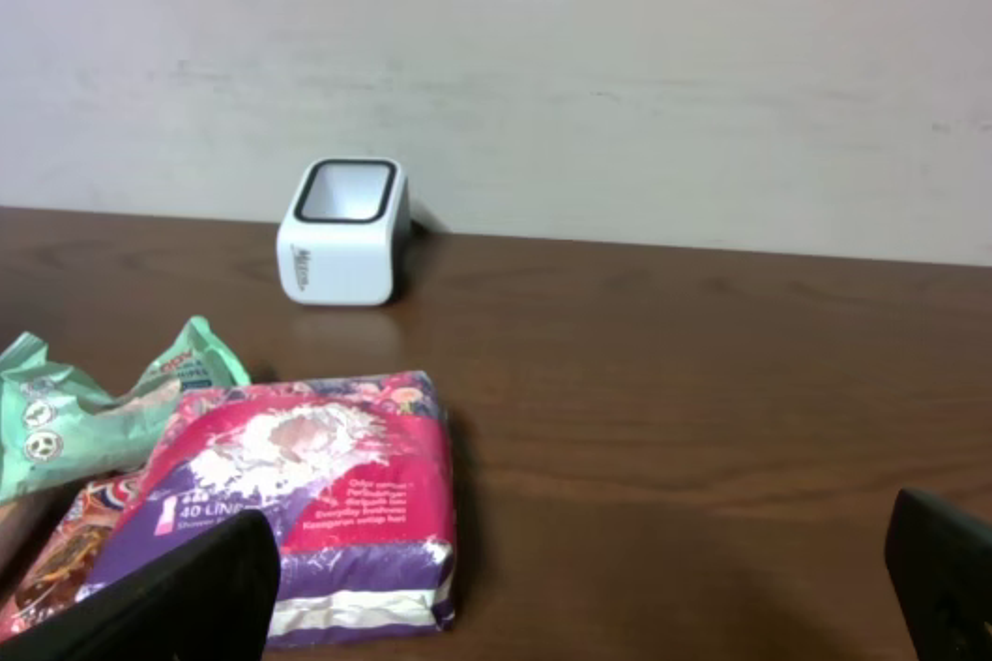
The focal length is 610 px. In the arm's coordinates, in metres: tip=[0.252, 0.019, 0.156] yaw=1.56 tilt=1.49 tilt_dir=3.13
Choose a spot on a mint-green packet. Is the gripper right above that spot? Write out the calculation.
Mint-green packet: pixel (68, 433)
Going straight down, the gripper lands: below the image
Gap right in the image: about -0.229 m
Gap up in the image: about 0.153 m
Image right, in the arm's axes = (cos(yaw), sin(yaw)) = (cos(1.56), sin(1.56)) = (0.011, 1.000)
Image up, in the arm's axes = (-sin(yaw), cos(yaw)) = (-1.000, 0.011)
Move = gap right * image right + gap up * image up = -0.229 * (0.011, 1.000) + 0.153 * (-1.000, 0.011) = (-0.156, -0.227) m
New position = tip + move = (0.252, 0.019) + (-0.156, -0.227) = (0.096, -0.208) m
Distance to move = sqrt((-0.156)^2 + (-0.227)^2) = 0.275 m
Lined up (within 0.02 m)? 0.275 >= 0.02, so no
